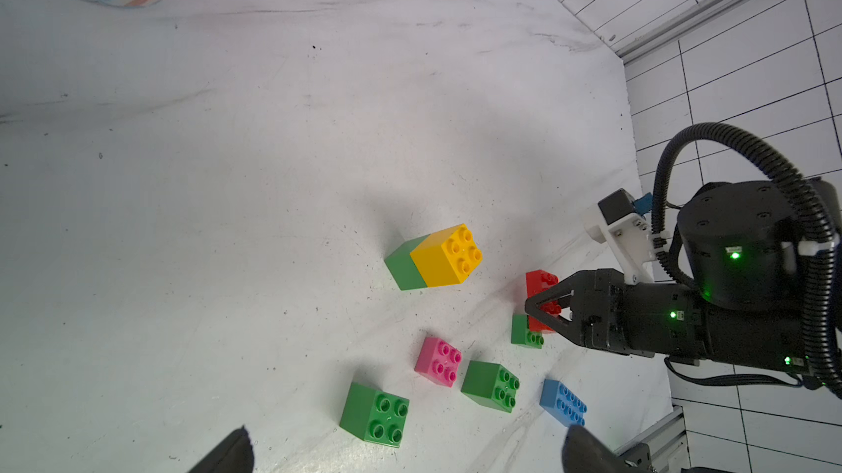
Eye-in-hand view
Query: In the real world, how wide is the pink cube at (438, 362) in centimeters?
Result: about 3.6 cm
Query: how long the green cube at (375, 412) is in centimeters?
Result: about 4.6 cm
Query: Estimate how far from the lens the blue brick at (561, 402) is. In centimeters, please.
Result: about 39.1 cm
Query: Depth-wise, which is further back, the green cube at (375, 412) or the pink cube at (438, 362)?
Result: the pink cube
